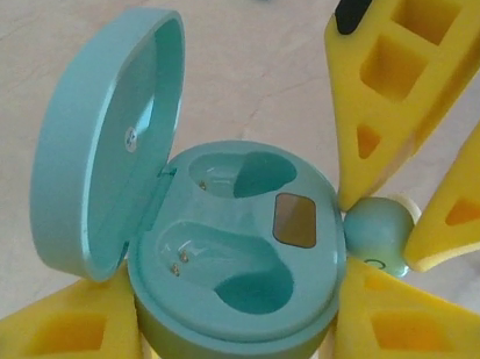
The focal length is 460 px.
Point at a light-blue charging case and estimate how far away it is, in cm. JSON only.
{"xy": [227, 228], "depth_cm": 8.6}
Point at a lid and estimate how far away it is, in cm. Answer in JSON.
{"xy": [108, 166], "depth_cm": 9.0}
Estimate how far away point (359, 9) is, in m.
0.09
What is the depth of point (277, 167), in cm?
10.9
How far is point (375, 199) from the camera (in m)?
0.09
